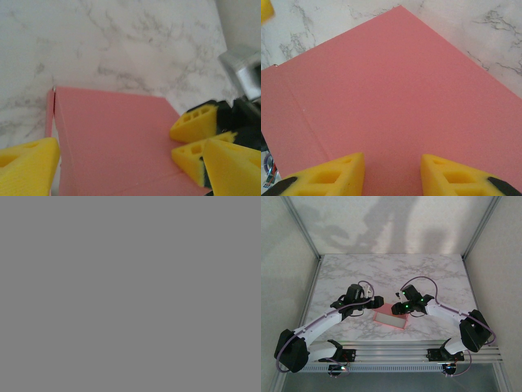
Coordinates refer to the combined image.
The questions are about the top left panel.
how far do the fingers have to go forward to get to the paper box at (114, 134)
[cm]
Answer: 5.7 cm
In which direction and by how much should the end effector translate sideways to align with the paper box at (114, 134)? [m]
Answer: 0.018 m to the left
